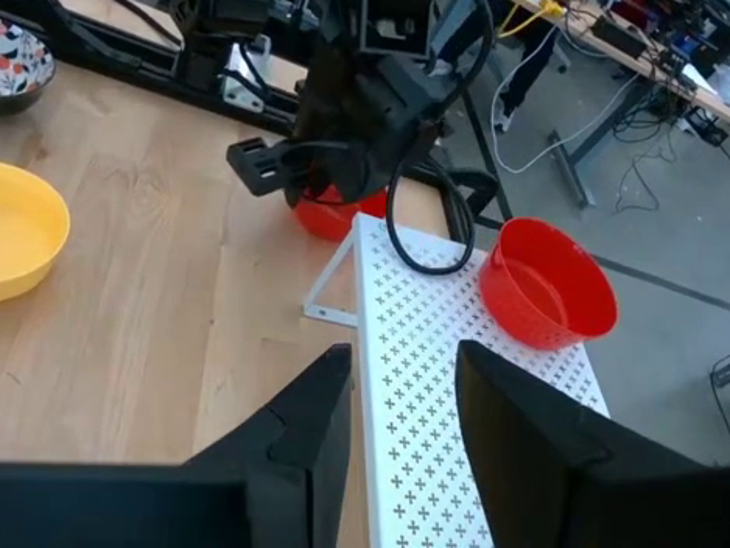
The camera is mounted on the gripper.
pixel (28, 148) depth estimate: 0.47m
depth to pixel (570, 105): 3.83m
more distant: pixel (17, 399) or pixel (660, 260): pixel (660, 260)
